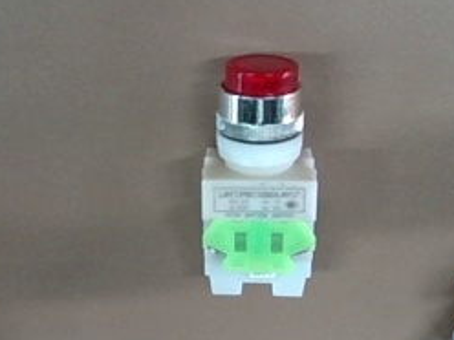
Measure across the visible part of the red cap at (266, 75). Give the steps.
Actual size ~ 2.2 cm
Endpoints: (226, 75), (297, 75)
Apparent size = 297 - 226 = 71 px
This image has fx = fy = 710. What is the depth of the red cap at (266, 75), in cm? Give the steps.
Depth = focal length * actual size / apparent size = 710 * 2.2 / 71 = 22.0 cm
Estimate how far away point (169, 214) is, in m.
0.263
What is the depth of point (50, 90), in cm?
24.8
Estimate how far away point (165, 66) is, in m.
0.240
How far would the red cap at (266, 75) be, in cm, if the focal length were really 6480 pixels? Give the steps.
Depth = focal length * actual size / apparent size = 6480 * 2.2 / 71 = 200.8 cm
